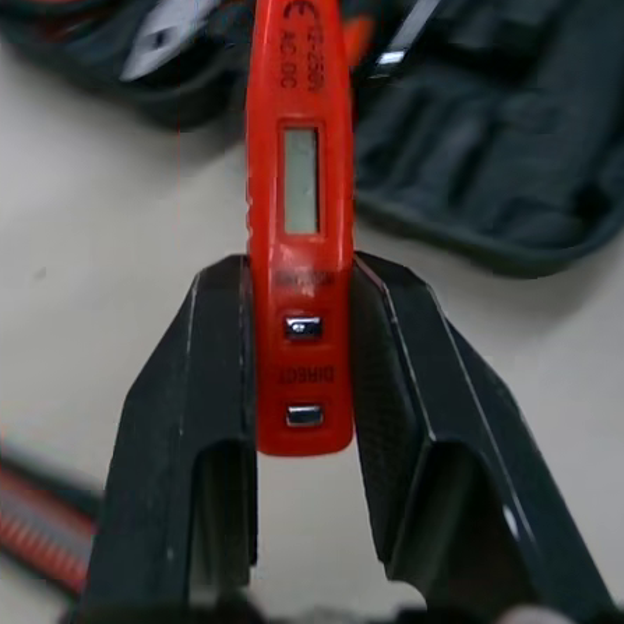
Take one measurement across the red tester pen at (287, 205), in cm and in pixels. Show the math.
True size ~ 1.7 cm
Endpoints: (249, 205), (352, 205)
Size in the image = 352 - 249 = 103 px
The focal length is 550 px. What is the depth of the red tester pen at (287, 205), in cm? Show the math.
Distance = focal length * true size / size in the image = 550 * 1.7 / 103 = 9.1 cm
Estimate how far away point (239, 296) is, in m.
0.079
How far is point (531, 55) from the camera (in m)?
0.207
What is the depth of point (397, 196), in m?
0.198
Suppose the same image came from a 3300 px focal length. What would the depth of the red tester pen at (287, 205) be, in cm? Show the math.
Distance = focal length * true size / size in the image = 3300 * 1.7 / 103 = 54.5 cm
